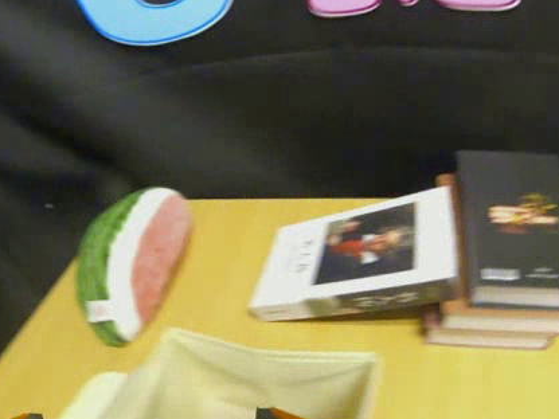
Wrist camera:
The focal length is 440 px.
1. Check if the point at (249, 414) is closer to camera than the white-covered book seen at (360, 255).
Yes.
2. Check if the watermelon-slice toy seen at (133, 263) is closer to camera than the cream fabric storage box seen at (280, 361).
No.
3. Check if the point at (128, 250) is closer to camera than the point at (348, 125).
Yes.
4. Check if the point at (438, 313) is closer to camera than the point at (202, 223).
Yes.
